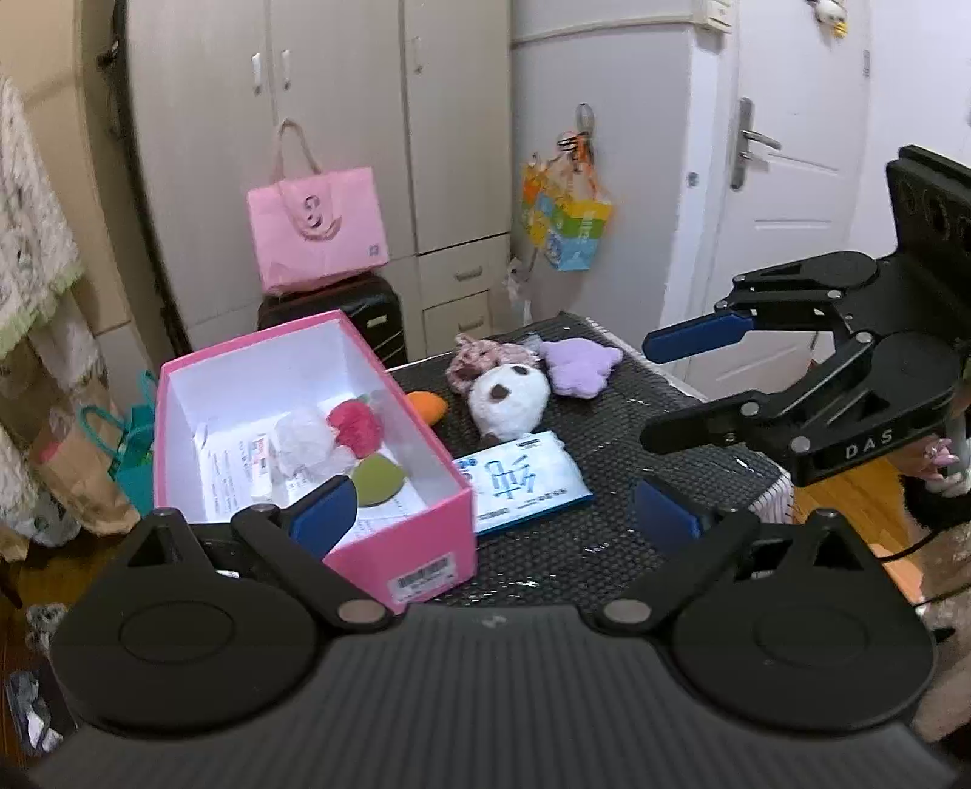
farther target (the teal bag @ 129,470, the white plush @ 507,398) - The teal bag.
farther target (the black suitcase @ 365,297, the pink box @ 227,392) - The black suitcase.
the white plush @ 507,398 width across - 8.5 cm.
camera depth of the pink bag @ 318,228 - 97.5 cm.
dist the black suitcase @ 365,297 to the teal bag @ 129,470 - 70.6 cm.
